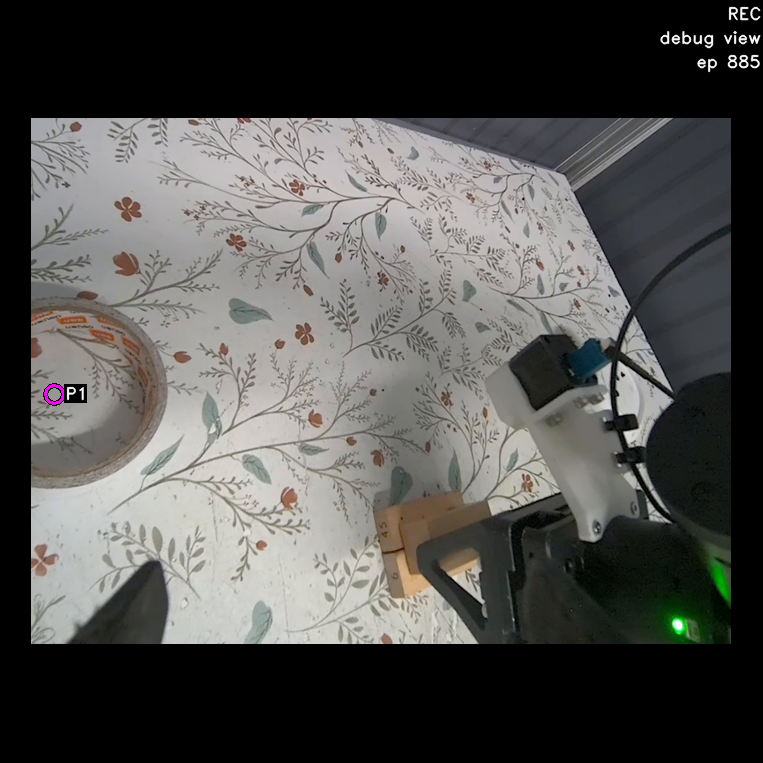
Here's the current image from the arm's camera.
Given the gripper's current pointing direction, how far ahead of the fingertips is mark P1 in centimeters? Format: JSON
{"value_cm": 13.8}
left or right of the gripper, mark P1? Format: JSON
{"value": "left"}
